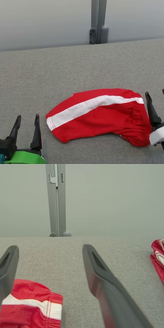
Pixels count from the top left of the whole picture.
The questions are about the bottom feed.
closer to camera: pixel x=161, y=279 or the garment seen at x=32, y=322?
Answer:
the garment seen at x=32, y=322
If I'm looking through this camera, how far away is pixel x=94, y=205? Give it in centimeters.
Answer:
71.1 centimeters
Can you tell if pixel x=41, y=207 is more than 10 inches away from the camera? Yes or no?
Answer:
yes
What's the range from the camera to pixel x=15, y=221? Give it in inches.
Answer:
28.3 inches
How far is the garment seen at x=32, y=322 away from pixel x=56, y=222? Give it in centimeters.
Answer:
61.1 centimeters
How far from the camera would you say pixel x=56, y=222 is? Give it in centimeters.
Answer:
74.0 centimeters
